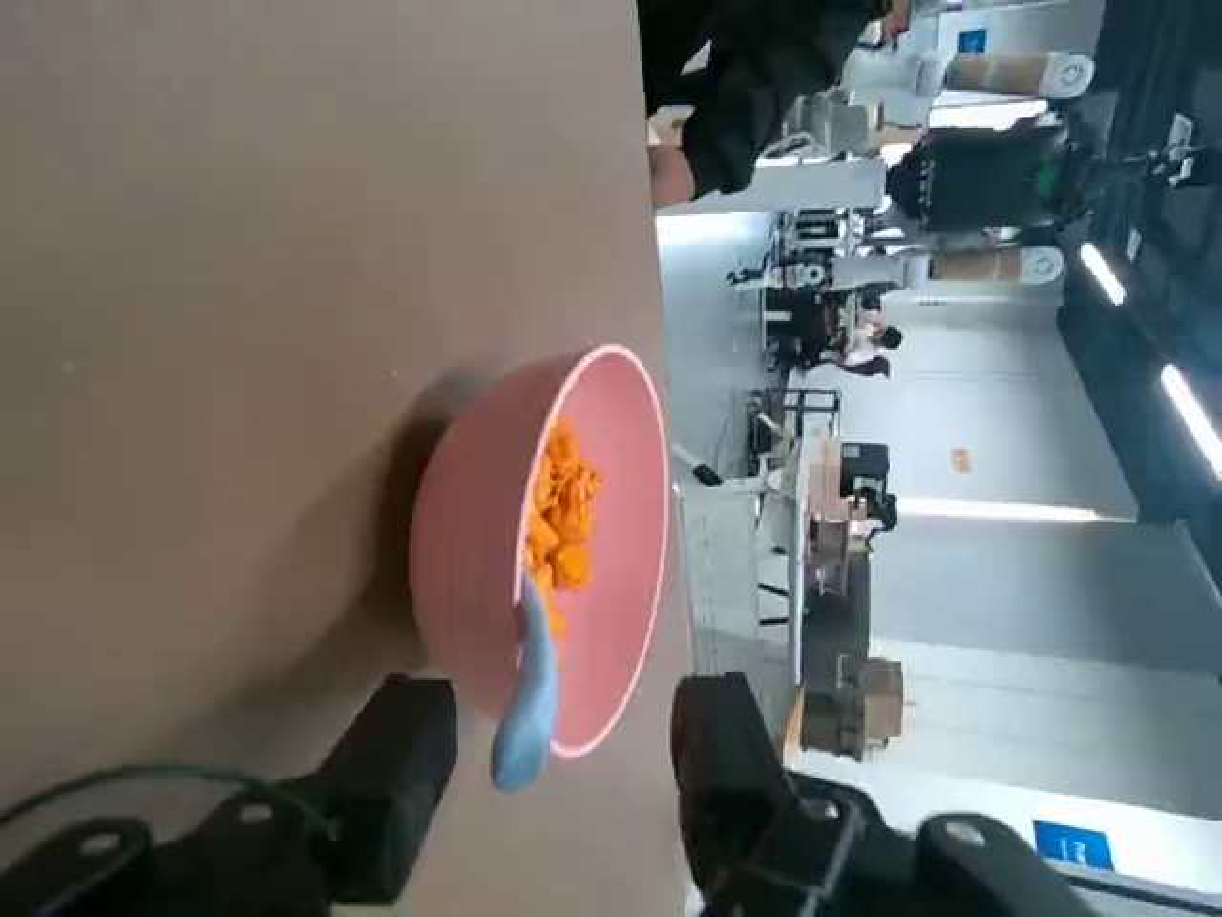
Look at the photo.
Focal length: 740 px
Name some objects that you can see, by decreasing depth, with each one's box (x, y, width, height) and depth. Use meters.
- blue sign: [1033, 821, 82, 50]; 3.292 m
- cardboard box: [859, 659, 44, 82]; 2.893 m
- orange food piece: [525, 420, 76, 218]; 0.288 m
- pink bowl: [411, 346, 257, 412]; 0.195 m
- blue spoon: [491, 575, 68, 218]; 0.140 m

